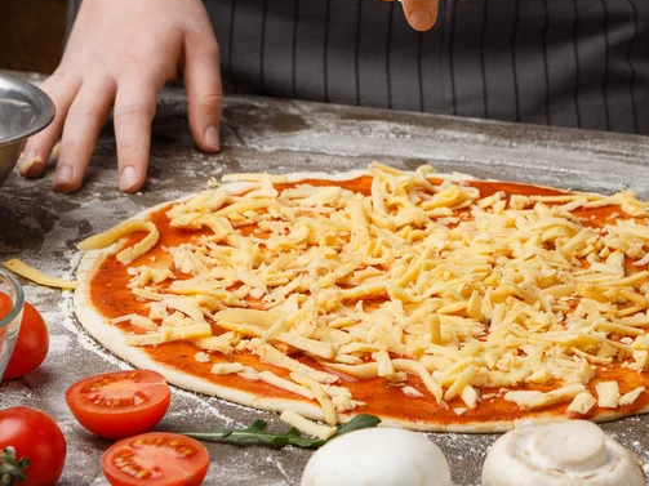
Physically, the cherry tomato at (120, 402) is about forty-two millimetres in length.
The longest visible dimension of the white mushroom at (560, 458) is fifty-six millimetres.
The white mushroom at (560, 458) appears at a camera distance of six hundred sixty-seven millimetres.
